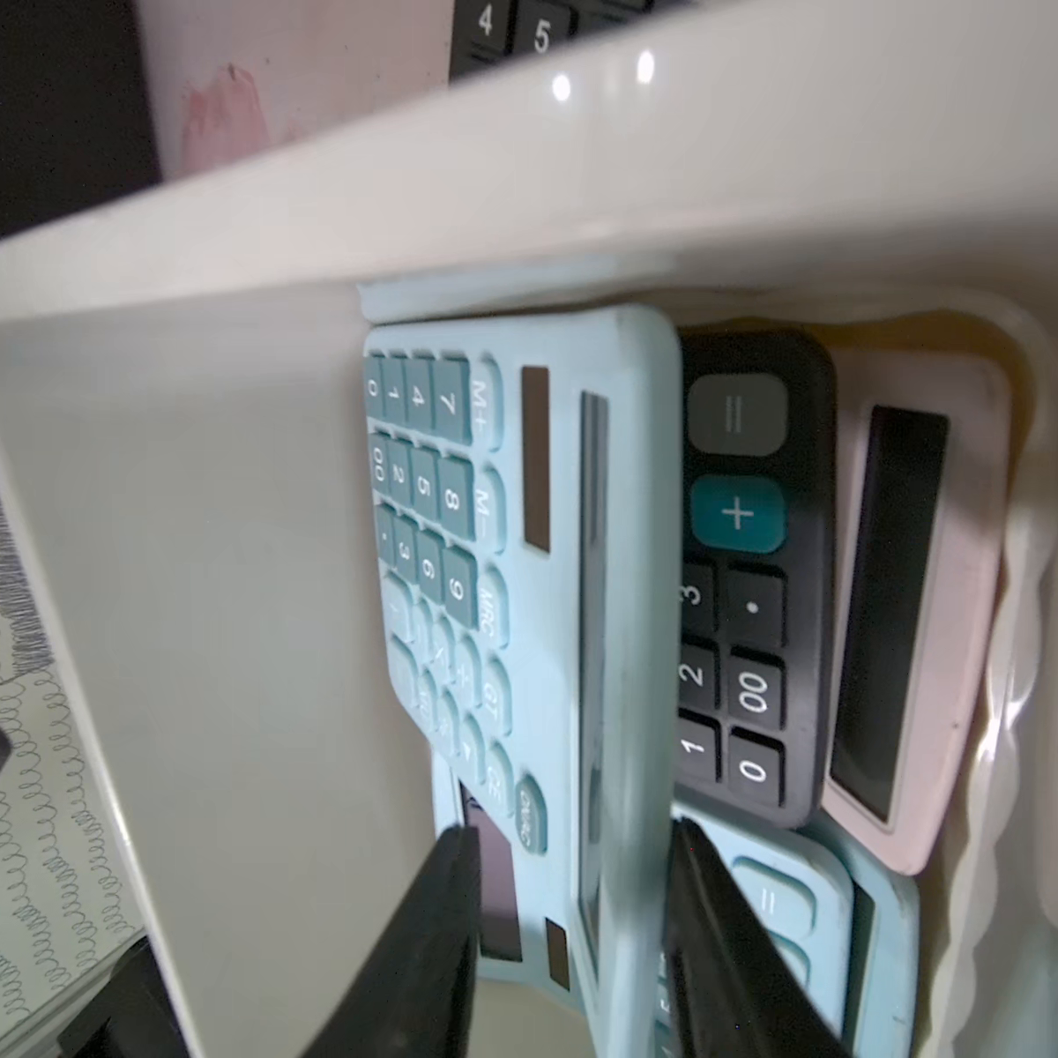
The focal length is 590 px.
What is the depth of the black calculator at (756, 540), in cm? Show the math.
Actual size ≈ 11.8 cm
Edge pixels: (753, 814), (760, 332)
Size in the image = √((760 − 753)² + (814 − 332)²) = 482 px
Distance from the camera = focal length × actual size ÷ size in the image = 590 × 11.8 ÷ 482 = 14.4 cm
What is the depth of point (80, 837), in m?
0.565
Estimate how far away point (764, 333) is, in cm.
13.1
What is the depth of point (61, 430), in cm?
13.4
